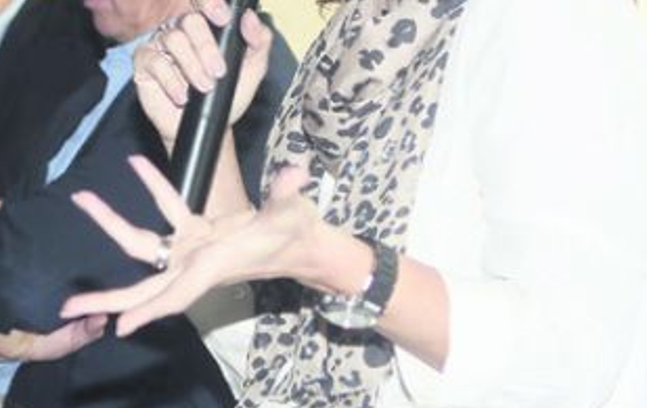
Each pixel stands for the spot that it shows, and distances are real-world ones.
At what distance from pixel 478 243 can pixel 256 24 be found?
0.86 feet

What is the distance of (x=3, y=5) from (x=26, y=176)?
91cm

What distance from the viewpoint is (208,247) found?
1313 mm

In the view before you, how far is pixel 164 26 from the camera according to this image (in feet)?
5.37

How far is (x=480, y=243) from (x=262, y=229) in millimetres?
275

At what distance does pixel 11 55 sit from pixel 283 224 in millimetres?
1966

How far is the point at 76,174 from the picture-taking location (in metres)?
2.25

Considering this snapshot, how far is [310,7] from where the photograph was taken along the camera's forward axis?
3.23 metres

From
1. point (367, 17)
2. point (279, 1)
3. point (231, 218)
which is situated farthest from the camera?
point (279, 1)

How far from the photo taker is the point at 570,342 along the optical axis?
1416 mm

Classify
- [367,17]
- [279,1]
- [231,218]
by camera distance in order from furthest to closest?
[279,1]
[367,17]
[231,218]

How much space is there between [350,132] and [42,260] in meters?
0.59

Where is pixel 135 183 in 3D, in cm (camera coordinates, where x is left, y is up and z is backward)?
(21, 2, -217)

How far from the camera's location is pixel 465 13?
1.57m

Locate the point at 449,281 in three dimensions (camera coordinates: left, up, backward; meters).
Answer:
(-0.09, -0.06, -1.40)

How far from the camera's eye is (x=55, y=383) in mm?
2231

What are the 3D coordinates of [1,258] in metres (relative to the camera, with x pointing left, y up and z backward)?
(0.37, -0.06, -2.18)

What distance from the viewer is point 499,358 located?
4.56ft

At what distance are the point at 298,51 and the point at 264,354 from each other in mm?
1637

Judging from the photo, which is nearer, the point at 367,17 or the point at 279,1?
the point at 367,17

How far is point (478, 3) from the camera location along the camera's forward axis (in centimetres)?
156

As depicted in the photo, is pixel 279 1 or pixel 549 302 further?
pixel 279 1
